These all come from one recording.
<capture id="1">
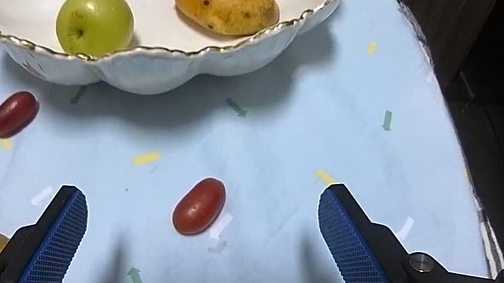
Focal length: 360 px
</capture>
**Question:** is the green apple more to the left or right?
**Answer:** left

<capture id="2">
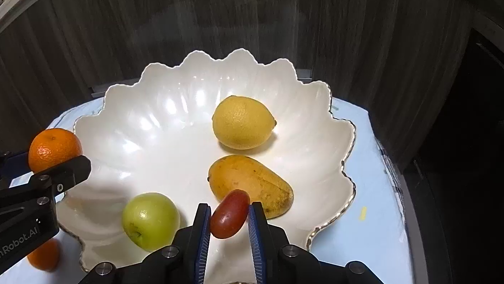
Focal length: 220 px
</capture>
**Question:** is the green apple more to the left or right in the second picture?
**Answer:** left

